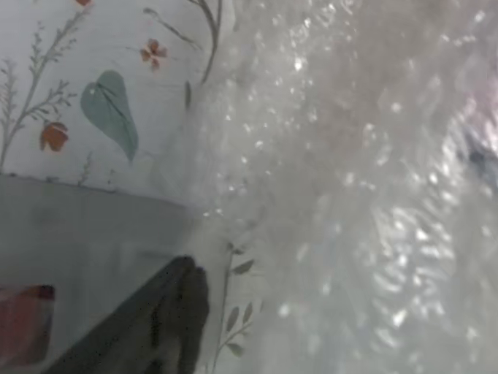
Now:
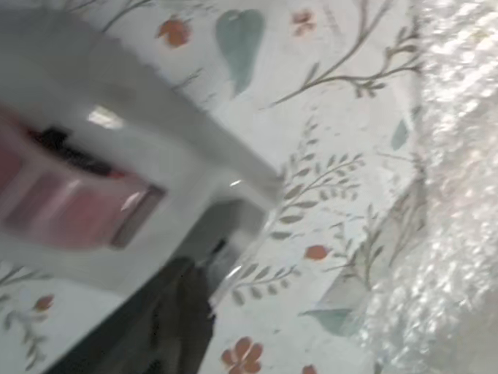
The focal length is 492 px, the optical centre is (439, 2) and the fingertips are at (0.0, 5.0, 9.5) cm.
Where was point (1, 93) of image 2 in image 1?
out of view
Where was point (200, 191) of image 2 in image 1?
[89, 273]
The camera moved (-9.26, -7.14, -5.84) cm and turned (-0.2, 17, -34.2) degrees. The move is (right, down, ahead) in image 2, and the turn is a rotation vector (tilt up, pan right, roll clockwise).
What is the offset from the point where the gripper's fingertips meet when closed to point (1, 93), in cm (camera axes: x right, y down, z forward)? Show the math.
Same point in image 1: out of view, so can't triangulate
Depth ~ 14.1 cm
Right of the camera = (x - centre x) * depth / focal length = (1 - 439) * 14.1 / 492 = -12.6 cm
Down from the camera = (y - centre y) * depth / focal length = (93 - 2) * 14.1 / 492 = 2.6 cm
Offset = (right, down, depth) - fingertips = (-12.6, 2.6, 14.1) - (0.0, 5.0, 9.5) = (-12.6, -2.4, 4.6) cm
Would closing now pinch that exact spot? no
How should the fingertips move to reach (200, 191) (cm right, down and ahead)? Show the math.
Same point in image 1: (89, 273)
Lens distortion: small
Without the rotation = (89, 273) rotated by (0.2, -17, 34.2) degrees = (-344, -16)
Disparity in x = -344 - 200 = -544 px
Pixels from centre = -344 - 439 = -783 px
Depth = (focal length * move right - pixels from centre * move ahead) / disparity = (492 * (-9.26) - (-783) * (-5.84)) / (-544) = (-4555.92 - 4572.72) / (-544) = -9128.64 / (-544) = 16.8 cm
Right of the camera ~ -8.2 cm
Down from the camera ~ 6.1 cm
Offset = (right, down, depth) - fingertips = (-8.2, 6.1, 16.8) - (0.0, 5.0, 9.5) = (-8.2, 1.1, 7.3) cm
Would closing now pinch that exact spot? no
